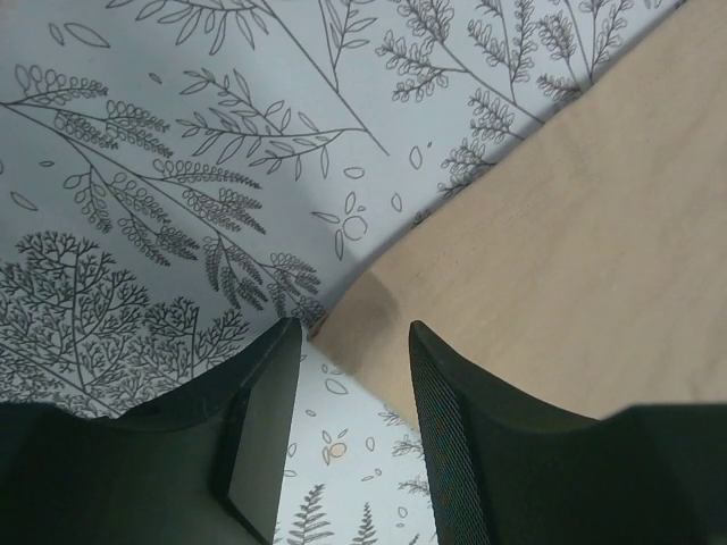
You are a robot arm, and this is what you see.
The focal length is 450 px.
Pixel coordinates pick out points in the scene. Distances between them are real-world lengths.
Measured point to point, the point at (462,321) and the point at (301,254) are 2.8 inches apart.
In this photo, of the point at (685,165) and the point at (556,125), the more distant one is the point at (685,165).
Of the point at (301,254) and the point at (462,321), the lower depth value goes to the point at (301,254).
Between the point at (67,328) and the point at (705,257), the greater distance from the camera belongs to the point at (705,257).
